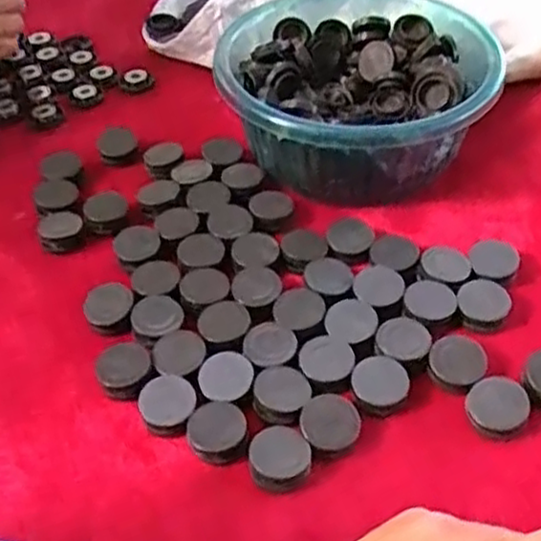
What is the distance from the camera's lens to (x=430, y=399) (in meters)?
0.416

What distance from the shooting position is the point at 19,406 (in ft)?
1.410

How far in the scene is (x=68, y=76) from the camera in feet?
2.237

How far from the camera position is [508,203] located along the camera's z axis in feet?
1.773

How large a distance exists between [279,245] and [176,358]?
11.6 cm

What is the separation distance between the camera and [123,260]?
0.493m

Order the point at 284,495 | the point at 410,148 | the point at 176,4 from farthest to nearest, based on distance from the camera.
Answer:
the point at 176,4
the point at 410,148
the point at 284,495

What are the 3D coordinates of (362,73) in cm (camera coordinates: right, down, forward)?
(7.5, -16.1, 58.6)

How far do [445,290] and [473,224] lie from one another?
0.079 meters

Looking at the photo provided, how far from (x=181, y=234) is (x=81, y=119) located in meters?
0.200

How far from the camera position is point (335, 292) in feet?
1.537

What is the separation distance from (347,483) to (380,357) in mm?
81

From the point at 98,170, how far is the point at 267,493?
308 mm

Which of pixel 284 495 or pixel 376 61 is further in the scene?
pixel 376 61

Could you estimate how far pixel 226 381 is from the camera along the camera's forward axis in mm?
420

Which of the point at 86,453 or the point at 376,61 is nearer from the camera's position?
the point at 86,453

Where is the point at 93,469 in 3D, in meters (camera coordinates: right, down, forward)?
(-0.097, 0.109, 0.396)

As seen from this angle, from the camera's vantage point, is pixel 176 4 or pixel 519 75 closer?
pixel 519 75

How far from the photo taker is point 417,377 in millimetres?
425

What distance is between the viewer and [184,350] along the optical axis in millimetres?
434

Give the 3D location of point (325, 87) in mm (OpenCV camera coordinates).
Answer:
(43, -144, 565)

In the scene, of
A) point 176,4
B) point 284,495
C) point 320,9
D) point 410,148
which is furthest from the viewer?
point 176,4

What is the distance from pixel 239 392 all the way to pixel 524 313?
187mm
